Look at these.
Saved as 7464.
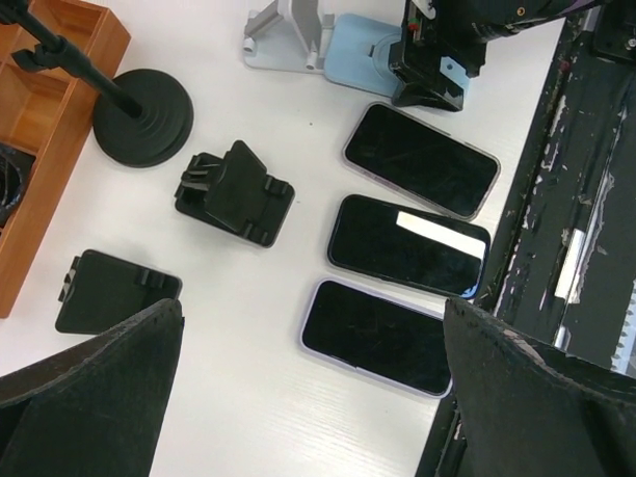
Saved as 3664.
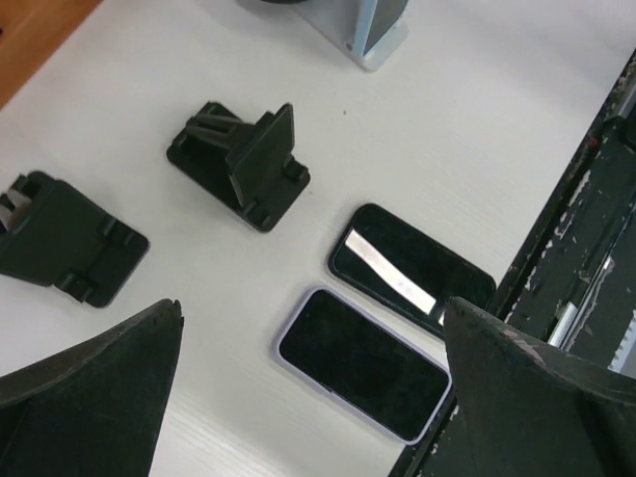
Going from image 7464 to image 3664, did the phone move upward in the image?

no

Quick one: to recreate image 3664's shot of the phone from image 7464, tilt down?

no

